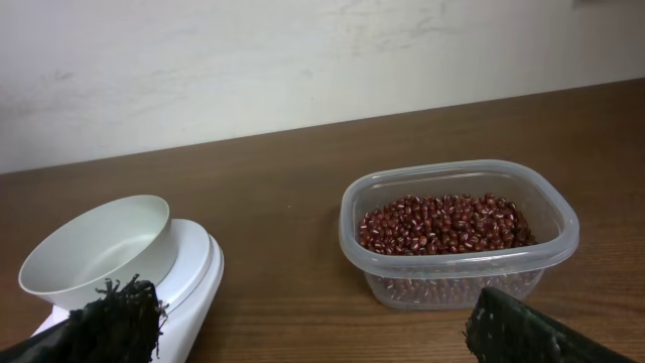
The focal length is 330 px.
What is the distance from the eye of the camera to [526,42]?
51.6 centimetres

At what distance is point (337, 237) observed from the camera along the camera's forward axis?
351 mm

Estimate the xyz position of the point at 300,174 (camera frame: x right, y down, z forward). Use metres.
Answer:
(-0.027, -0.009, 0.476)

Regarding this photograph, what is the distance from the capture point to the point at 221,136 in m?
0.643

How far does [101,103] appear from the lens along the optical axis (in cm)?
62.2

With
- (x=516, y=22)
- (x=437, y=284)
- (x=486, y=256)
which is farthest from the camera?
(x=516, y=22)

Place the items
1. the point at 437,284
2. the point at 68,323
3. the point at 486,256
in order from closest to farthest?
the point at 68,323 < the point at 486,256 < the point at 437,284

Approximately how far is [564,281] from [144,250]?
1.091 feet

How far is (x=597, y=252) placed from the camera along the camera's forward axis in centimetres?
27.4

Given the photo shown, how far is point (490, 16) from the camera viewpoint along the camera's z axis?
19.72 inches

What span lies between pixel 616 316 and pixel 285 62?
520 mm

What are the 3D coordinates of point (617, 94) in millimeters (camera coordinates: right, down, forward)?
(461, -135, 503)

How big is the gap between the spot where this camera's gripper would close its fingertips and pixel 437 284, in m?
0.158

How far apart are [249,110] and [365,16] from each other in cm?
25.9

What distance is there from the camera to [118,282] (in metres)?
0.244

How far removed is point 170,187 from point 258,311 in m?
0.311

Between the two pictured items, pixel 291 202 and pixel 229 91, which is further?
pixel 229 91

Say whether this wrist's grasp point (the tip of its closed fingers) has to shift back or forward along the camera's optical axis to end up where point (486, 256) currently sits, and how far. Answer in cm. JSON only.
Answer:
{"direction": "forward", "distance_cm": 10.8}

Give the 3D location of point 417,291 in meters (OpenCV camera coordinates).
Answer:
(0.071, 0.080, 0.237)

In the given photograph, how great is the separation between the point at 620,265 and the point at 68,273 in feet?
1.545

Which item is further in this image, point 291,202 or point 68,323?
point 291,202

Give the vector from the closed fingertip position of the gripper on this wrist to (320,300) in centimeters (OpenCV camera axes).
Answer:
(0.1, 7.0, 19.1)

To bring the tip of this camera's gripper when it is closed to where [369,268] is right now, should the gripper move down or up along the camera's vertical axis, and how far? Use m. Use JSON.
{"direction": "down", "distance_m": 0.024}

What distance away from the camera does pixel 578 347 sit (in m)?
0.061

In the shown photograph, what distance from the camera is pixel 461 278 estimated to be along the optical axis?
0.210 meters

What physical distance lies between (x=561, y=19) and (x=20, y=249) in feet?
2.808

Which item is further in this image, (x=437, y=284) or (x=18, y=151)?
(x=18, y=151)
